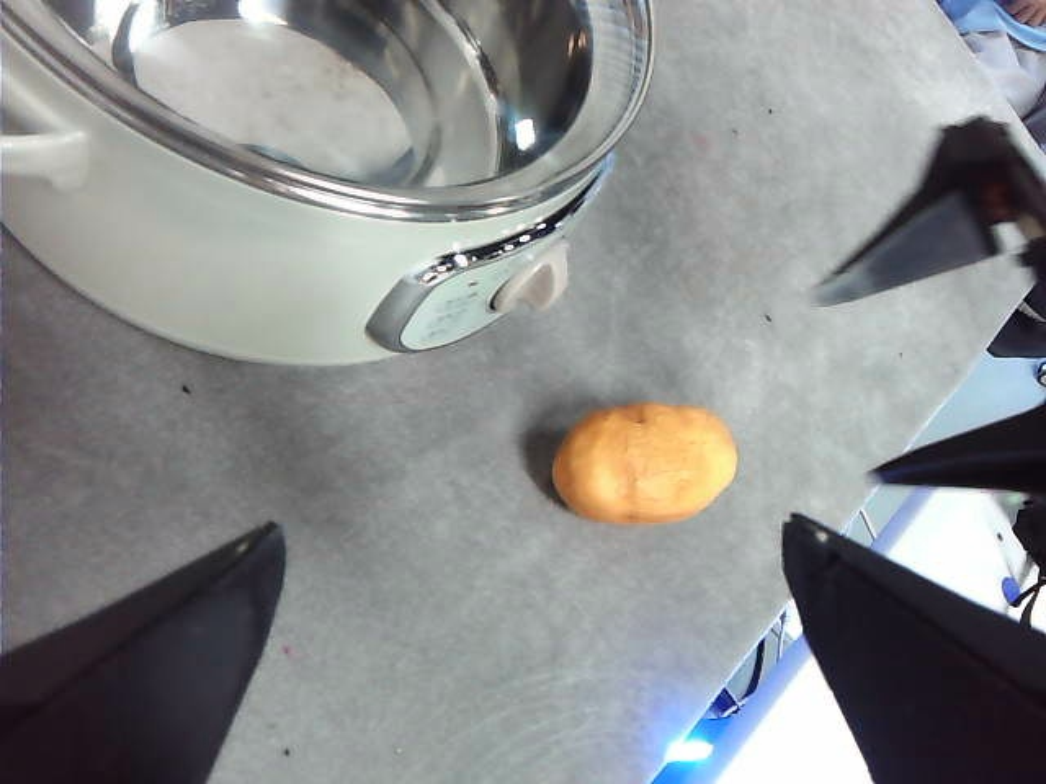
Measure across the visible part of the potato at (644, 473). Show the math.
Physical span: about 6.0 cm
Endpoints: (644, 402), (644, 523)
Apparent span = 523 - 402 = 121 px
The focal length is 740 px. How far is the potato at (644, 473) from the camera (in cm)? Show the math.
Depth = focal length * physical span / apparent span = 740 * 6.0 / 121 = 36.7 cm
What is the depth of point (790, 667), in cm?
40.0
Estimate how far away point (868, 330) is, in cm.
53.3
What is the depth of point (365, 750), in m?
0.290
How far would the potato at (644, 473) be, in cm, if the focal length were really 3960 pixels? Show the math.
Depth = focal length * physical span / apparent span = 3960 * 6.0 / 121 = 196.4 cm
